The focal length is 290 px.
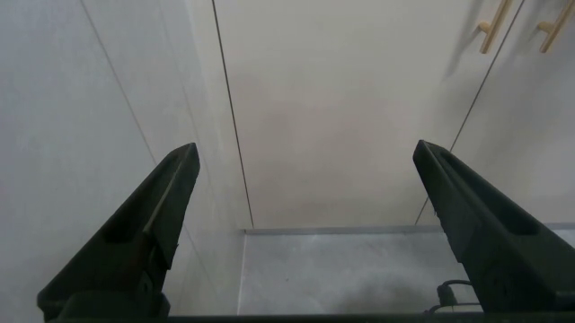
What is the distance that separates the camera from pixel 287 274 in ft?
2.389

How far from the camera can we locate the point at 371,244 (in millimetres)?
792

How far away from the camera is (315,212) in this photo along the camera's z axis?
0.701 m

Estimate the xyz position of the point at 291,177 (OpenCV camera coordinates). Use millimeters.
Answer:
(8, 24, 614)

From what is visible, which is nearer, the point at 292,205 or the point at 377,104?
the point at 377,104

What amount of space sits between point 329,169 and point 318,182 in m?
0.045

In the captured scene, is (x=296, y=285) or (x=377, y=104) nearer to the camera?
(x=377, y=104)

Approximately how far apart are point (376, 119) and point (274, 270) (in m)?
0.451

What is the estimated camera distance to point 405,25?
40.2 centimetres

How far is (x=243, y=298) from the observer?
2.244ft

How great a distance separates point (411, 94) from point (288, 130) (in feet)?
0.698

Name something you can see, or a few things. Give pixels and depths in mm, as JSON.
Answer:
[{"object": "cabinet door", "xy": [359, 117], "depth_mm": 510}, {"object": "floor", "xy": [341, 270], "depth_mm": 740}]

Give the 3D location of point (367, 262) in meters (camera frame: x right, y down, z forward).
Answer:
(0.207, 0.251, 0.757)

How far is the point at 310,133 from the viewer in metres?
0.533

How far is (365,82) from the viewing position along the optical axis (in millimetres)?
463

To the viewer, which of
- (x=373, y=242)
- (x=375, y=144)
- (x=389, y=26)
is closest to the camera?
(x=389, y=26)

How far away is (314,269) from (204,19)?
0.605 meters

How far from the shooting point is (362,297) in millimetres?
695
